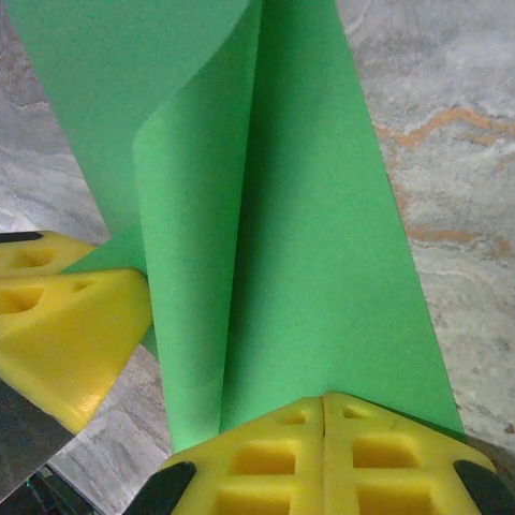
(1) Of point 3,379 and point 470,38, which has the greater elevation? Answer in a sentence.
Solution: It's point 3,379.
